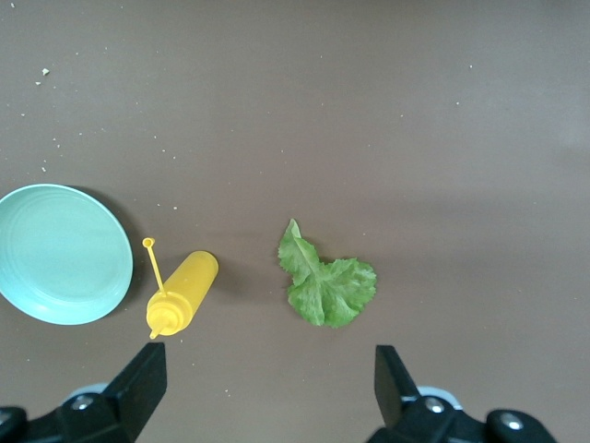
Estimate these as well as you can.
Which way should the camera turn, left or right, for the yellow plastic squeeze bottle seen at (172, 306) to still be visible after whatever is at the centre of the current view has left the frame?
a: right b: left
b
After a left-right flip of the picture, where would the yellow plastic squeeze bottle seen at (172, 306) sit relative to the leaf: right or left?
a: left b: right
b
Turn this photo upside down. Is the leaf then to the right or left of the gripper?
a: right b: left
b
